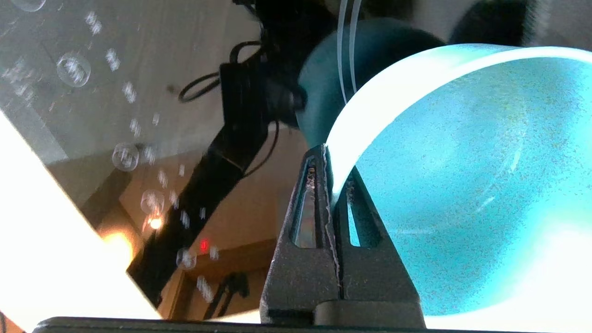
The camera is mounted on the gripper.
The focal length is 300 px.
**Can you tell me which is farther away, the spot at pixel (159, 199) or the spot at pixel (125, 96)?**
The spot at pixel (159, 199).

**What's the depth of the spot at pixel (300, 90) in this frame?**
148 mm.

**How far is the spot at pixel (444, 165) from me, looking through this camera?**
174 mm.

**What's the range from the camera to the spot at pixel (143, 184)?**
165 mm.

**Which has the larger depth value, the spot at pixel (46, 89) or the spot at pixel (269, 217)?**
The spot at pixel (269, 217).

